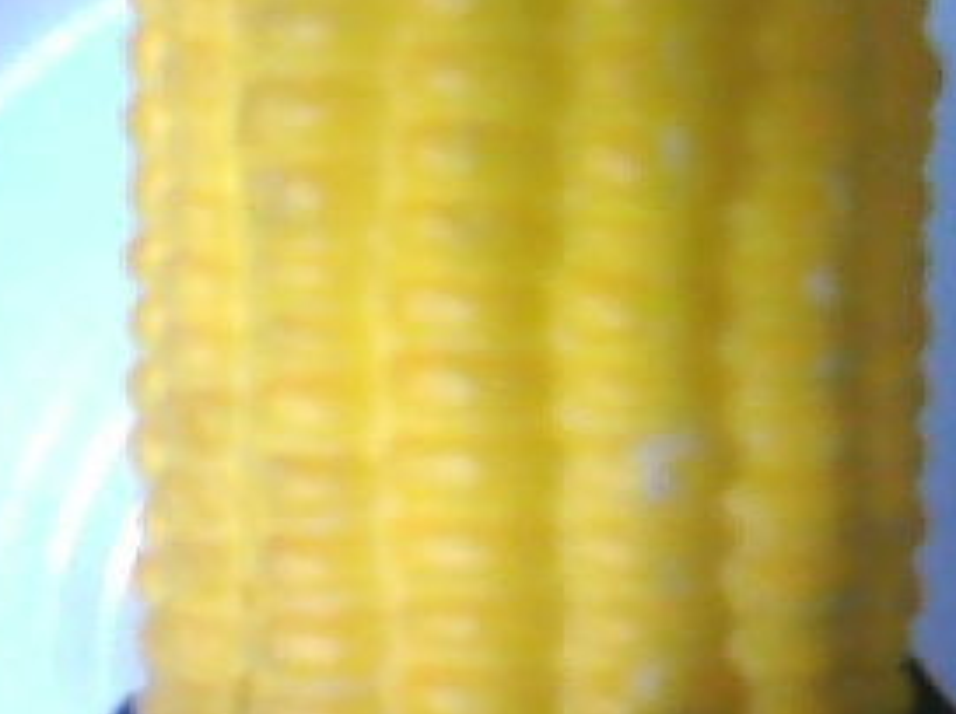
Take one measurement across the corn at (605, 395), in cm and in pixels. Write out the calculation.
Real size ~ 4.2 cm
Edge pixels: (138, 395), (922, 395)
Size in pixels = 922 - 138 = 784 px
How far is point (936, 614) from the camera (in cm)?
16.3
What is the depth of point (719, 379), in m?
0.084
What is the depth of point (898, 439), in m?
0.092
